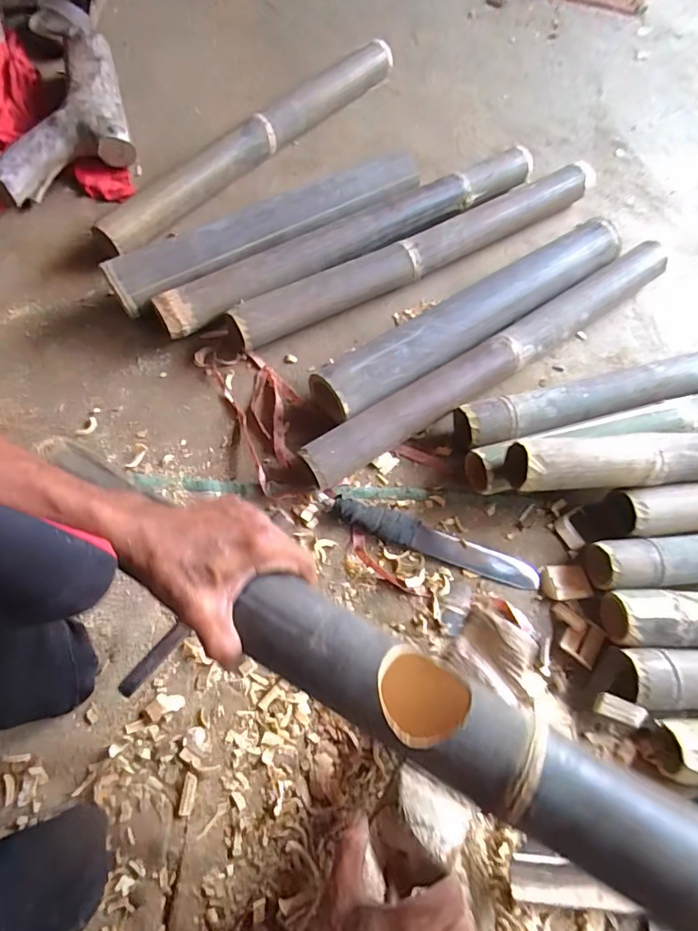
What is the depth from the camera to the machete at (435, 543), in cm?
57.1
